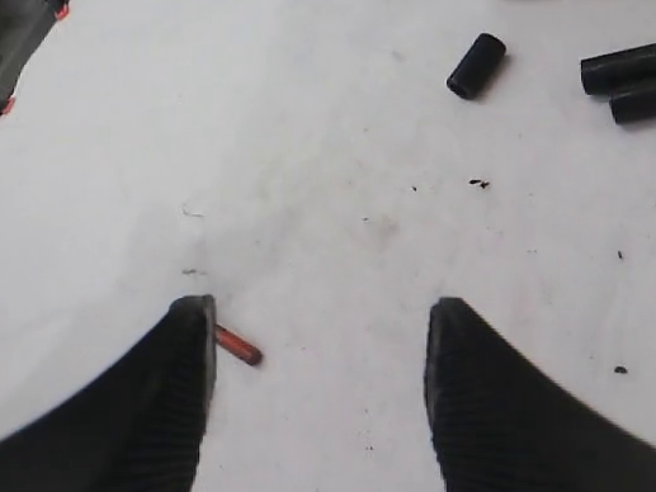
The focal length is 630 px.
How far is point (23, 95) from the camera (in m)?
0.724
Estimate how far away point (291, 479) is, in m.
0.304
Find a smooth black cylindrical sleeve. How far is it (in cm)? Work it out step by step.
Pixel: (484, 57)
Edges: (458, 94), (497, 39)
Apparent size = √((497 − 458)² + (94 − 39)²) = 67 px
Real size ≈ 3.7 cm
Distance from the camera = focal length × real size / apparent size = 630 × 3.7 / 67 = 34.8 cm
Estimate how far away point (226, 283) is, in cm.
39.4
